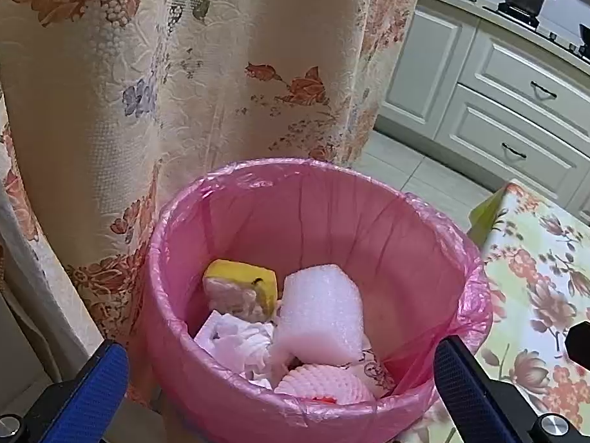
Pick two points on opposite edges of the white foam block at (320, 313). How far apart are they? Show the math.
Physical span ≈ 7.1 cm
Edge pixels: (280, 311), (363, 317)
Span in the image = √((363 − 280)² + (317 − 311)²) = 83 px
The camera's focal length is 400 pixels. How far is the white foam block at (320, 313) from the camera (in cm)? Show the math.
Distance = focal length × physical span / span in the image = 400 × 7.1 / 83 = 34.2 cm
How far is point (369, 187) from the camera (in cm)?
35.0
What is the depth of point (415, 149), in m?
1.86
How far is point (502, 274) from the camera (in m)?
0.40
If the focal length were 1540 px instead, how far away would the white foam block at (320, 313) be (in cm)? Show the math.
Distance = focal length × physical span / span in the image = 1540 × 7.1 / 83 = 131.7 cm
